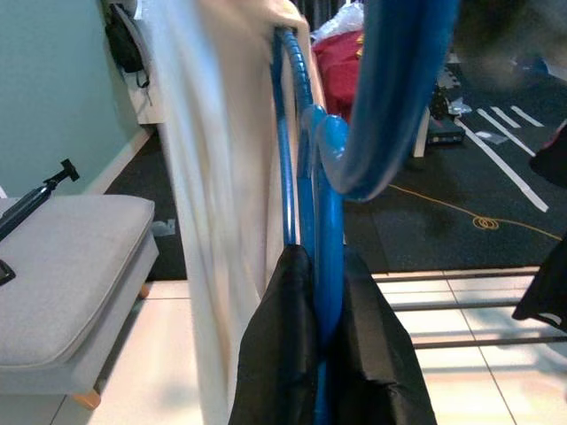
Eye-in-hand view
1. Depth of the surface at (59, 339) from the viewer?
65.8 centimeters
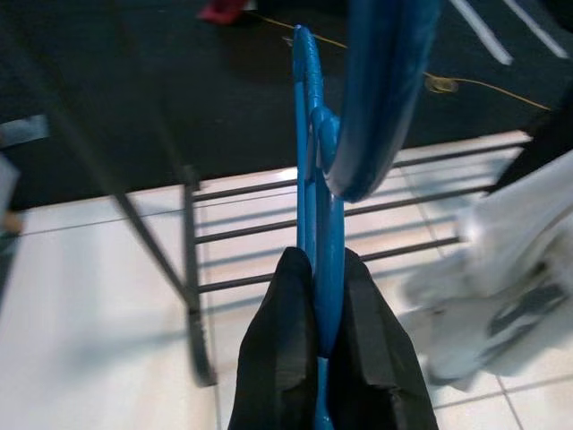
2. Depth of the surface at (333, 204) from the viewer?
7.1 centimeters
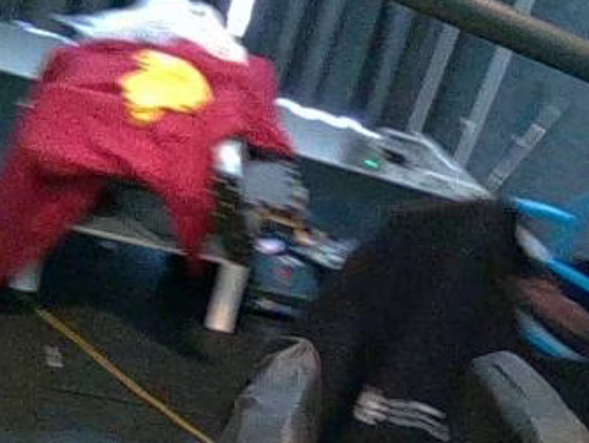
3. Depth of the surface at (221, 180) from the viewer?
133.2 centimeters
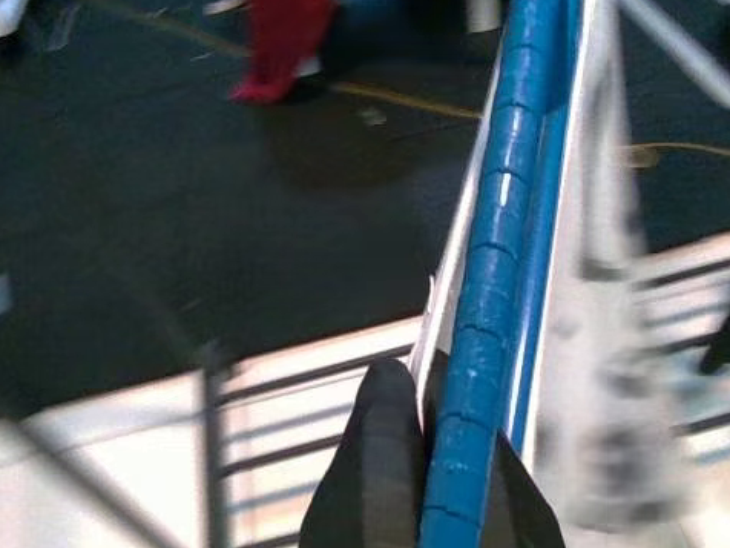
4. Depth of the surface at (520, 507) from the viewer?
6.6 centimeters
